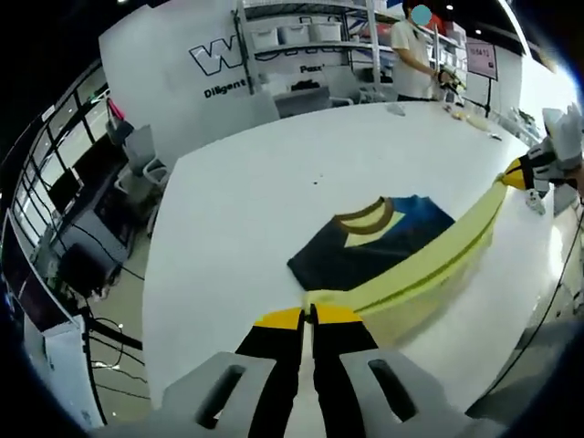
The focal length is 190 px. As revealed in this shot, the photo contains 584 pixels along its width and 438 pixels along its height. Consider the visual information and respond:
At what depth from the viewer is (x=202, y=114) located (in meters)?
0.941

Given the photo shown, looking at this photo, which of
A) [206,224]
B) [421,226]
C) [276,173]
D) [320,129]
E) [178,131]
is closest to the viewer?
[421,226]

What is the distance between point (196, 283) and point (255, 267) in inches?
4.14

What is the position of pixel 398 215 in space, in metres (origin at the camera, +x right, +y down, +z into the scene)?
(0.185, -0.006, 0.319)

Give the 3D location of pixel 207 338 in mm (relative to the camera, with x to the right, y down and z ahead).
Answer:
(-128, 171, 219)

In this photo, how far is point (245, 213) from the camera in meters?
0.351

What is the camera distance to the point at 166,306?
0.809 ft

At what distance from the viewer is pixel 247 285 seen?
0.269 metres

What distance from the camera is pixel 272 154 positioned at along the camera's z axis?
1.511ft

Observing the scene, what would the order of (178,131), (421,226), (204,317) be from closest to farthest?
1. (204,317)
2. (421,226)
3. (178,131)

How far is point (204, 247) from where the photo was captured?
0.313 metres

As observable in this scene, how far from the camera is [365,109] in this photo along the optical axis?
63.0 centimetres

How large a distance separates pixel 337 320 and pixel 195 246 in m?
0.305

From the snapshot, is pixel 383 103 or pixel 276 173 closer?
pixel 276 173

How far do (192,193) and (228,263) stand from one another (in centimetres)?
21.5

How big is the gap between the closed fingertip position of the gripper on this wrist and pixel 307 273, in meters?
0.151

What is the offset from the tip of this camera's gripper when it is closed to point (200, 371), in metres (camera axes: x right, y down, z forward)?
(-0.031, 0.002, -0.079)

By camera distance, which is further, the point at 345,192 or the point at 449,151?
the point at 449,151

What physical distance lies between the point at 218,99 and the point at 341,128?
825 millimetres

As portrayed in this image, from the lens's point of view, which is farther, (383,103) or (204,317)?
(383,103)

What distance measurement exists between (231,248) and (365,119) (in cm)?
58.8

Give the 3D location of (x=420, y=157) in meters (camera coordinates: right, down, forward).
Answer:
(0.336, -0.168, 0.430)

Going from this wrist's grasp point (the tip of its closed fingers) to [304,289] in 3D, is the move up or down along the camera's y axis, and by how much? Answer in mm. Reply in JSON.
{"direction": "down", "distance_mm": 49}

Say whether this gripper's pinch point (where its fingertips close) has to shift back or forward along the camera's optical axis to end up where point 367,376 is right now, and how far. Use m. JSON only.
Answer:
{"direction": "back", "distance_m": 0.079}

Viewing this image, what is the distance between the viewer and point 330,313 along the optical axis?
0.093m

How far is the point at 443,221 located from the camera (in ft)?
0.988

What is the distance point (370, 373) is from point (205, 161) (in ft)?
1.829
